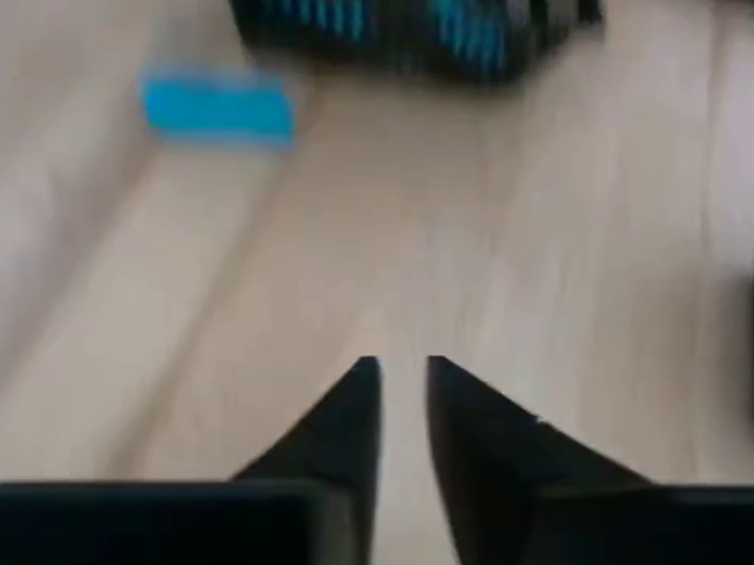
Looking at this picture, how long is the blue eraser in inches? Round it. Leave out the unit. 2
